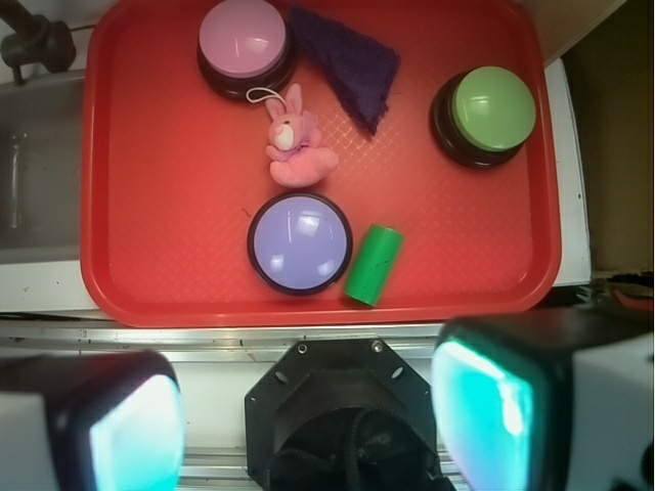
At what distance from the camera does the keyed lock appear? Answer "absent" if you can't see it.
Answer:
absent
Give a pixel on the green button, and its distance along the optical axis in inches. Answer "absent" if you can't see it.
Answer:
(x=491, y=106), 10.2 inches
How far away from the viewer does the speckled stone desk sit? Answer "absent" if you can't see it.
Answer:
absent
Tell me the distance from the viewpoint to the point at (x=38, y=153).
Answer:
around 11.3 inches
In three-dimensional space, how far apart are the point at (x=180, y=56) and the point at (x=591, y=84)?
Answer:
around 14.9 inches
Point to the small pink plush bunny, then give the depth in inches. Answer "absent" if you can't see it.
Answer:
(x=296, y=148), 10.0 inches
Could you estimate how far the pink button is from the camera? Answer "absent" if you can't see it.
Answer:
around 10.2 inches
